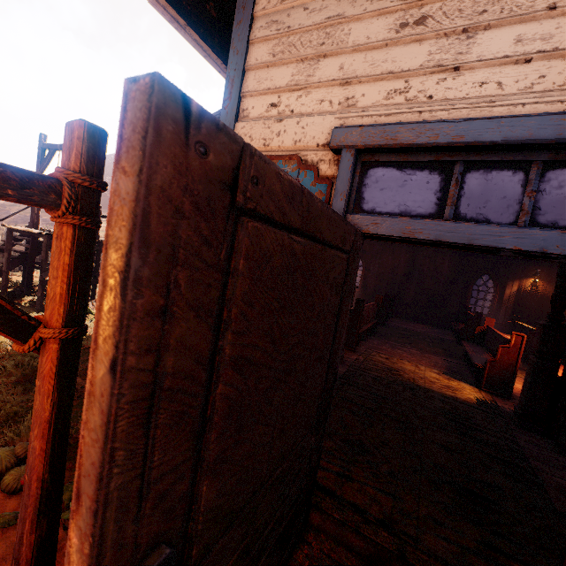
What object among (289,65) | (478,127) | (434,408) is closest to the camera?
(478,127)

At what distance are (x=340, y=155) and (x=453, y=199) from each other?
0.79 metres

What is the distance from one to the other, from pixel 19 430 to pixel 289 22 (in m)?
5.40

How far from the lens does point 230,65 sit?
240cm

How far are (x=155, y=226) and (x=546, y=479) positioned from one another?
15.8 ft

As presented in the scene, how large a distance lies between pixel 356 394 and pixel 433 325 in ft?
37.3

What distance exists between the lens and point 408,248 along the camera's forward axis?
14562 millimetres

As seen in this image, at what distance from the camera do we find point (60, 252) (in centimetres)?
153

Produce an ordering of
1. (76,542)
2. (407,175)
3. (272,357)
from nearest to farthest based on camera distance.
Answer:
(76,542)
(272,357)
(407,175)

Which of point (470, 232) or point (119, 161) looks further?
point (470, 232)

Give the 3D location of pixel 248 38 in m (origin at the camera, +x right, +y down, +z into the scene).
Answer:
(-0.28, -2.02, 2.33)

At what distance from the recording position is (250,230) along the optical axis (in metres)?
0.76

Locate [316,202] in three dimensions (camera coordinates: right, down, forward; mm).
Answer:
(129, -316, 1104)

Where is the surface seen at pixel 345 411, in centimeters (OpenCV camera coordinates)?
(86, 176, 388)

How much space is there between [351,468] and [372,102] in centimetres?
319

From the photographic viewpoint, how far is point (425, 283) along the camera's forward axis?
14.2m

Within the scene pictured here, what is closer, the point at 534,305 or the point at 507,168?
the point at 507,168

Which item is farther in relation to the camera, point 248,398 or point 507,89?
point 507,89

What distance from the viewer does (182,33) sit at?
2.76 m

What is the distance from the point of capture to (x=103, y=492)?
1.70 ft

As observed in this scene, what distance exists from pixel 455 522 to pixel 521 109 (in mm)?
3076

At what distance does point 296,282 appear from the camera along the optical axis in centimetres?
109

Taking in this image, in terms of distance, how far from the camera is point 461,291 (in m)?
13.5
